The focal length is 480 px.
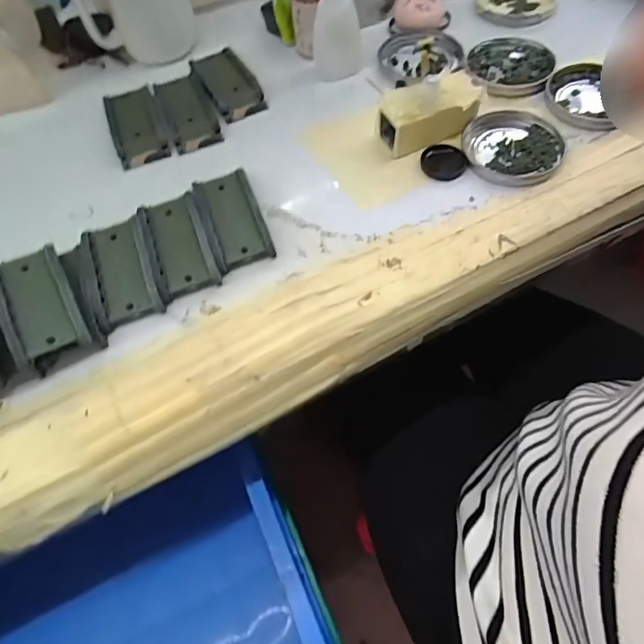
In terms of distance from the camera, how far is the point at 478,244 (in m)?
0.35

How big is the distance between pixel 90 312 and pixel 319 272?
15.9 cm

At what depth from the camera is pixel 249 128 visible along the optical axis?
16.93 inches

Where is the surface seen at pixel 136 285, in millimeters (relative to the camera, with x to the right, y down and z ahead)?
(-130, -26, 333)

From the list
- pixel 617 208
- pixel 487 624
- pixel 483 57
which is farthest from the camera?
pixel 483 57

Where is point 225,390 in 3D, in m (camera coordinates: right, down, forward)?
(-0.060, 0.043, 0.299)

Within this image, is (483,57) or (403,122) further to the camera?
(483,57)

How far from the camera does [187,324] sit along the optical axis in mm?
330

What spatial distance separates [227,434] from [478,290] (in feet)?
0.66

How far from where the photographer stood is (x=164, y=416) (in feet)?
0.96

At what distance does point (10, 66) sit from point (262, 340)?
358 millimetres

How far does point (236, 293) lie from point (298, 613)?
230mm

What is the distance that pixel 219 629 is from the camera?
0.39 metres

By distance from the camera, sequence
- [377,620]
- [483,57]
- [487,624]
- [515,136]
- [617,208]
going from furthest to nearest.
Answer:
[377,620]
[483,57]
[515,136]
[617,208]
[487,624]

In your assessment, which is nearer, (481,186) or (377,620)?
(481,186)

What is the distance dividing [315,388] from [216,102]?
0.943 feet

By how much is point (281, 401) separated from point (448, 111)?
0.26 m

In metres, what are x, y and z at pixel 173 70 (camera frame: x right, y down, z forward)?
(-0.151, -0.255, 0.483)

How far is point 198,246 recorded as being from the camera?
34.5cm

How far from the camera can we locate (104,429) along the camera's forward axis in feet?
0.94

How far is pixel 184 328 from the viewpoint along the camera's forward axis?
1.073 feet

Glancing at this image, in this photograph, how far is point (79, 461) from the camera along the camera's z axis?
282 mm

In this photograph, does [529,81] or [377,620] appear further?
[377,620]
